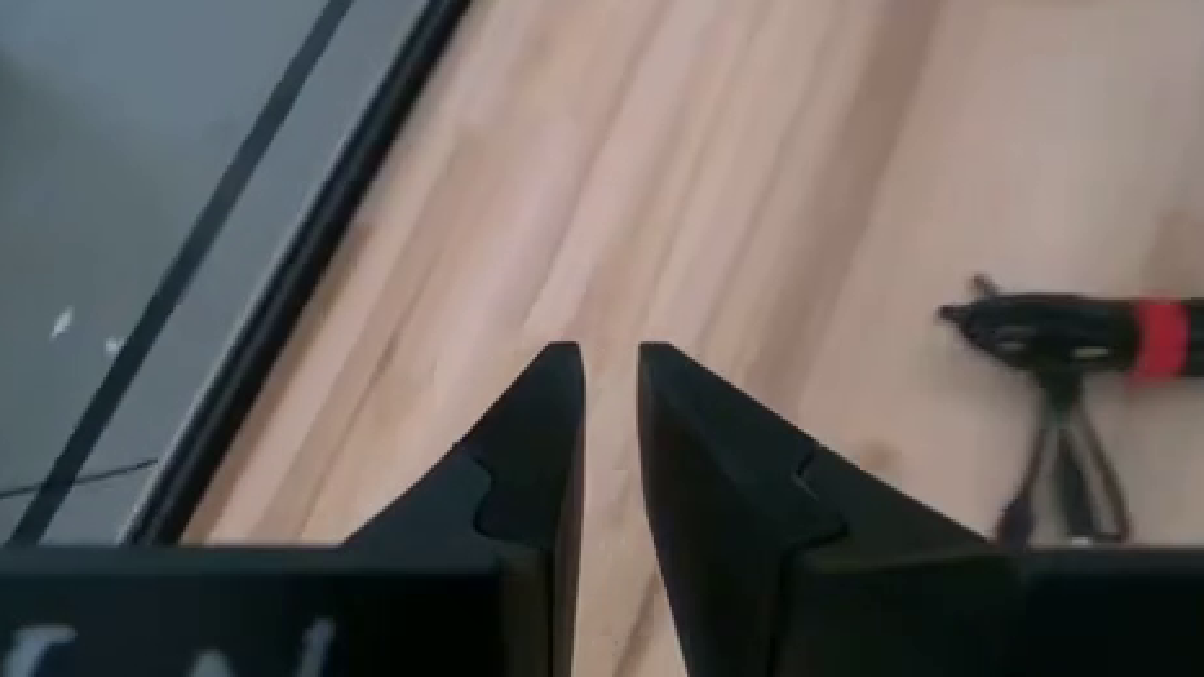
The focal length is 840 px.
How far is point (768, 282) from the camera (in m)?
0.397
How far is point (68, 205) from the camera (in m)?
1.917
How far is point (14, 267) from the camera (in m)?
1.887
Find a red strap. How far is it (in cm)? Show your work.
Location: (1163, 321)
Endpoints: (1160, 379), (1163, 302)
Size in pixels = sqrt((1163 - 1160)^2 + (379 - 302)^2) = 77 px
Actual size ≈ 2.9 cm
Distance from the camera = focal length * actual size / size in pixels = 840 * 2.9 / 77 = 31.6 cm
